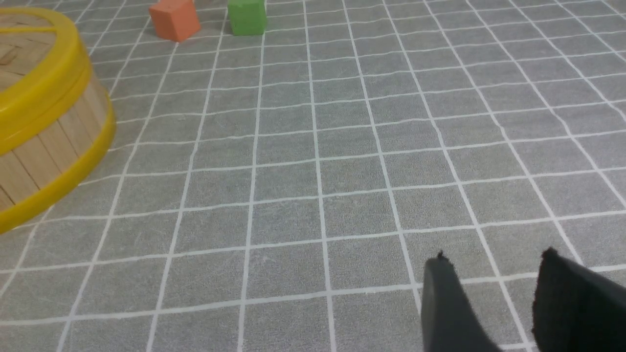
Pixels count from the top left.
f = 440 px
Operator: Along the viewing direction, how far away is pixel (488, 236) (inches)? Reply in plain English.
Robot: From where the picture was taken, pixel (488, 236) is about 10.8 in away.
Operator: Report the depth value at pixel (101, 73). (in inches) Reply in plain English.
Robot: The estimated depth of pixel (101, 73) from the camera is 18.1 in.
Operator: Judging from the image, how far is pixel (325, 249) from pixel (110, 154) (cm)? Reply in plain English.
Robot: The straight-line distance between pixel (325, 249) and pixel (110, 154) is 20.3 cm.
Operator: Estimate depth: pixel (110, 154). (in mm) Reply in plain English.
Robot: The camera sees pixel (110, 154) at a depth of 360 mm.
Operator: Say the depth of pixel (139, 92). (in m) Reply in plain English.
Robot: Relative to the camera, pixel (139, 92) sits at a depth of 0.427 m.
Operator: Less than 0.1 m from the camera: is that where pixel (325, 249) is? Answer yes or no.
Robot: no
